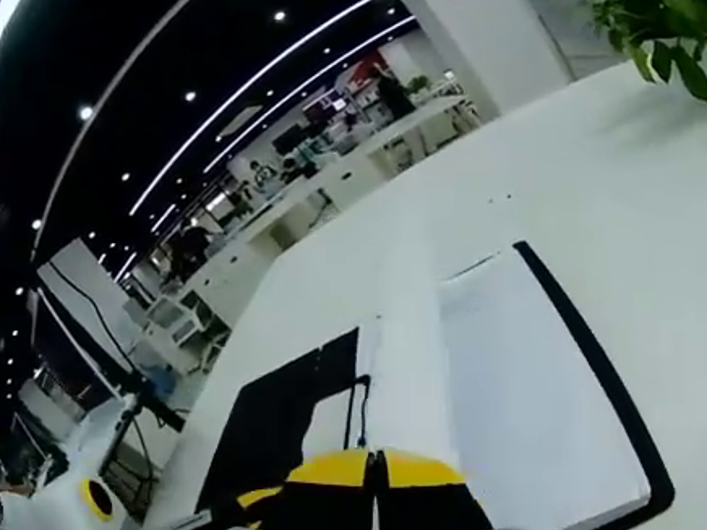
Can you tell how far the spot at [563, 196] is from the camera? Measure in cm. Reply in plain English. Roughly 38.1 cm.
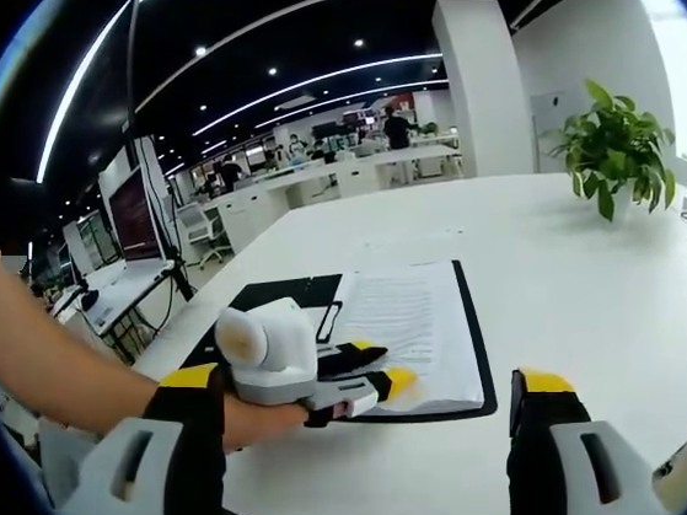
Can you tell how far the spot at [567, 178] is from the camera? Measure in cm. Reply in plain English. Roughly 78.0 cm.
